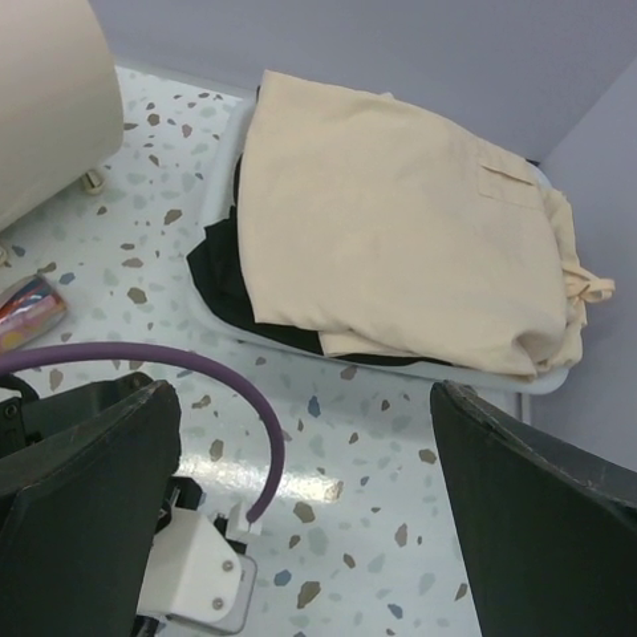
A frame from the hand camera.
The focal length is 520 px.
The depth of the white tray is 18.5 inches.
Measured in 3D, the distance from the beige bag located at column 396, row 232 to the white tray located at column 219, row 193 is 6.5 inches.
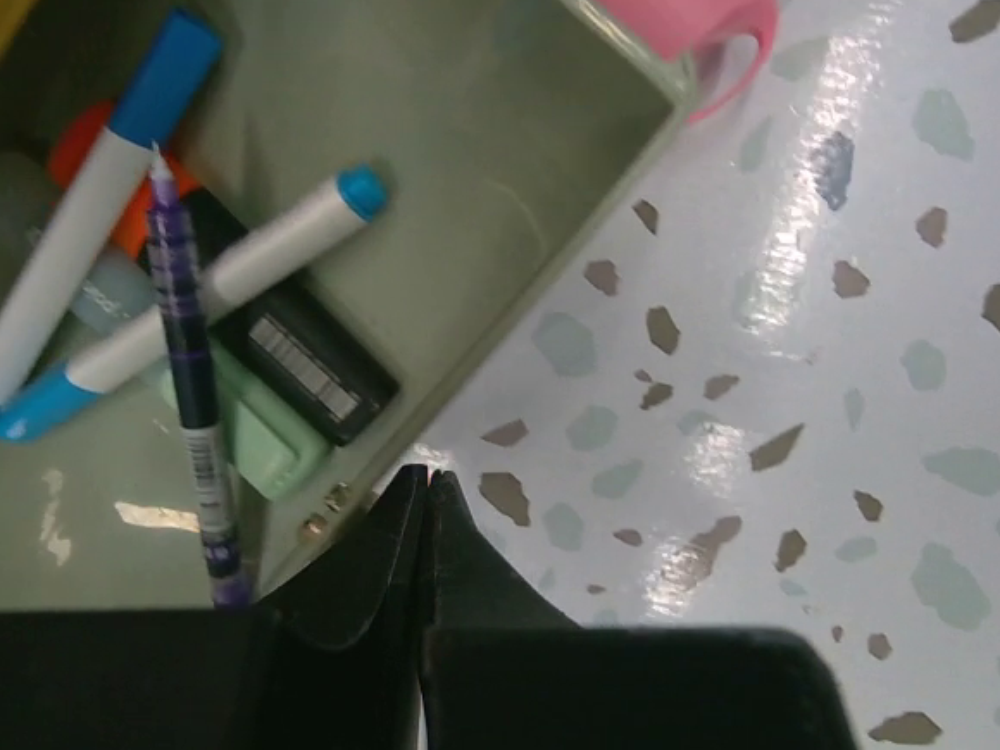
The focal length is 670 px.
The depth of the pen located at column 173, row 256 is 6.5 inches.
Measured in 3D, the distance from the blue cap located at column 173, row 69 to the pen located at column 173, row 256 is 1.9 inches.
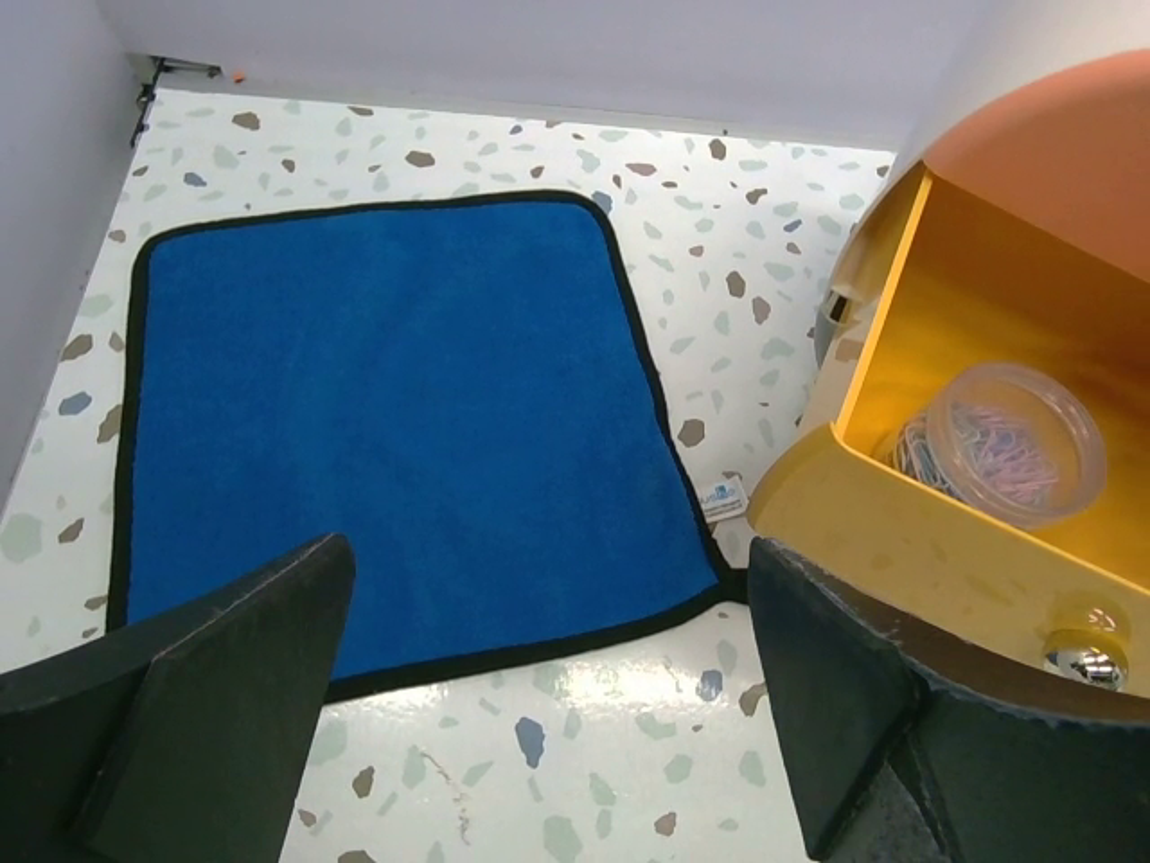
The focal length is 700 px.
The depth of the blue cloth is 15.1 inches.
